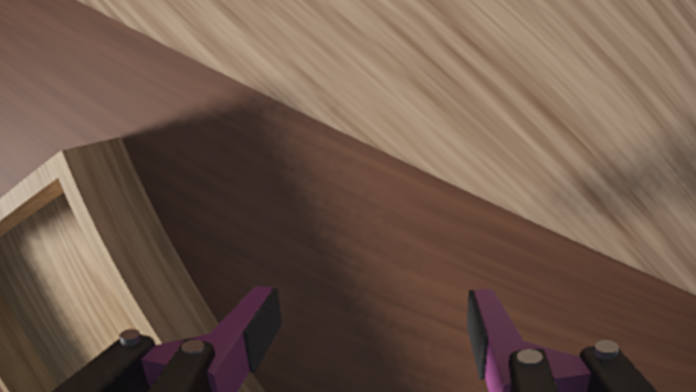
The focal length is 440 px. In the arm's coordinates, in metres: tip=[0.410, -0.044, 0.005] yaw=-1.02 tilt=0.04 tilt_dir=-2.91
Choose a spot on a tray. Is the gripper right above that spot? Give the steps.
Tray: at (74, 312)
Spot straight below the gripper: (383, 247)
Gap right in the picture ≈ -0.149 m
Gap up in the picture ≈ -0.044 m
Picture right, in the arm's axes = (cos(yaw), sin(yaw)) = (cos(-1.02), sin(-1.02)) = (0.523, -0.852)
Picture up, in the arm's axes = (-sin(yaw), cos(yaw)) = (0.852, 0.523)
Move = gap right × picture right + gap up × picture up = -0.149 × (0.523, -0.852) + (-0.044) × (0.852, 0.523) = (-0.115, 0.104) m
Target = tip + move = (0.410, -0.044) + (-0.115, 0.104) = (0.295, 0.060) m
Distance to move = √((-0.115)² + 0.104²) = 0.155 m
Lined up (within 0.02 m)? 0.155 ≥ 0.02, so no
